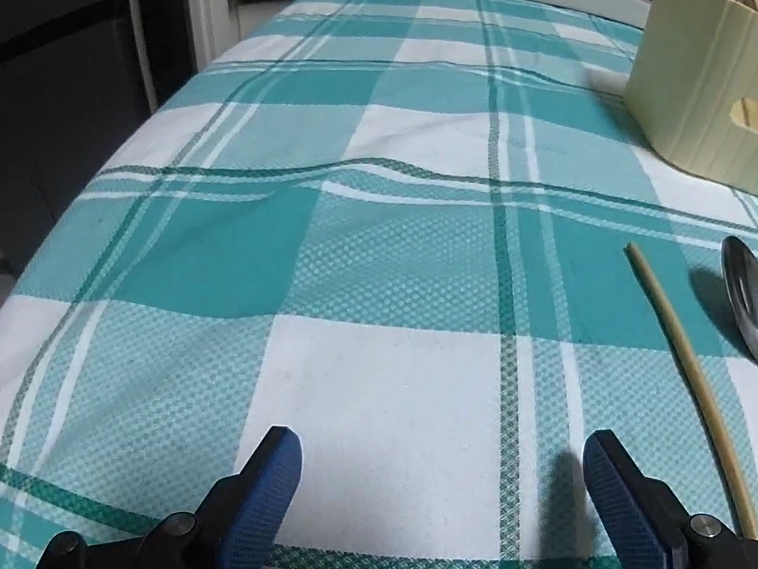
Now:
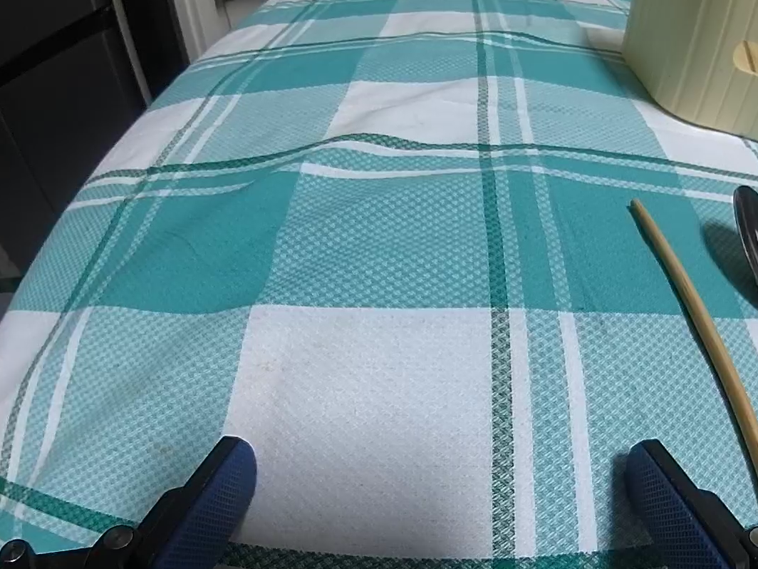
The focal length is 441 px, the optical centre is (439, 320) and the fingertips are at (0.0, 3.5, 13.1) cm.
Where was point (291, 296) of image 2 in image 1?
[313, 308]
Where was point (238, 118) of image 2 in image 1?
[256, 128]
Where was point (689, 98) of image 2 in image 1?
[684, 148]
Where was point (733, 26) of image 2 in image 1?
[733, 83]
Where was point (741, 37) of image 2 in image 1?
[740, 94]
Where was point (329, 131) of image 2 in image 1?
[348, 152]
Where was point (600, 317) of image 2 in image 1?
[596, 348]
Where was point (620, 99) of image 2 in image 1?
[620, 144]
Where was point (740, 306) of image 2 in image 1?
[721, 345]
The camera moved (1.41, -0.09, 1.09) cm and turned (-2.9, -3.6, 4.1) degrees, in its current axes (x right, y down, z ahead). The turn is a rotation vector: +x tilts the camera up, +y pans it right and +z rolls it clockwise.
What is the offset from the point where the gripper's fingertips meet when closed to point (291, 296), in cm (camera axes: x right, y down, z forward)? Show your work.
In image 1: (313, 308)
Lens distortion: small
Corrected for the turn = (313, 308) rotated by (2.9, 3.6, -4.1) degrees = (341, 294)
Disparity in x = 341 - 291 = 50 px
Pixels from centre = 341 - 439 = -98 px
Depth = (focal length * move right - pixels from centre * move ahead) / disparity = (441 * 1.41 - (-98) * 1.09) / 50 = (621.81 - (-106.82)) / 50 = 728.63 / 50 = 14.6 cm
Right of the camera ~ -5.1 cm
Down from the camera ~ -0.8 cm
From the fingertips = (right, down, depth) - fingertips = (-5.1, -0.8, 14.6) - (0.0, 3.5, 13.1) = (-5.1, -4.3, 1.5) cm
Between the fingers? no
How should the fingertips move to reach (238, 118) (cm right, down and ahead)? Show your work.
In image 1: (256, 128)
Lens distortion: too large to triangulate
Estimated depth ~ 21.7 cm
Right of the camera ~ -11.6 cm
Down from the camera ~ -11.6 cm
From the fingertips = (right, down, depth) - fingertips = (-11.6, -11.6, 21.7) - (0.0, 3.5, 13.1) = (-11.6, -15.1, 8.6) cm
Between the fingers? no
